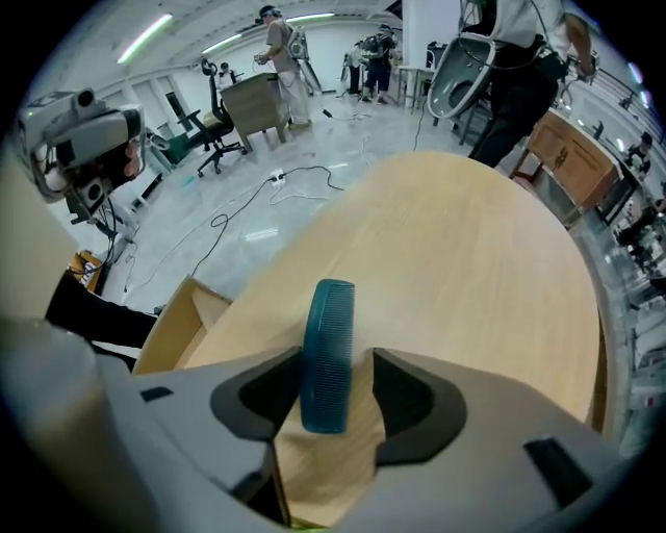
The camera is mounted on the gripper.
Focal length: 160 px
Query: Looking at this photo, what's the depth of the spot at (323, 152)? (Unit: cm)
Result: 113 cm
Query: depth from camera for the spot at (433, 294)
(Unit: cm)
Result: 12 cm
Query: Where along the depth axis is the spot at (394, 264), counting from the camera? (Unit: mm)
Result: 135 mm
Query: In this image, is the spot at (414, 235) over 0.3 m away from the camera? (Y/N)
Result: N
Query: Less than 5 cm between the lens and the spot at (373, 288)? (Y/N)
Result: N
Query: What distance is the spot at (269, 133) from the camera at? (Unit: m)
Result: 1.62 m
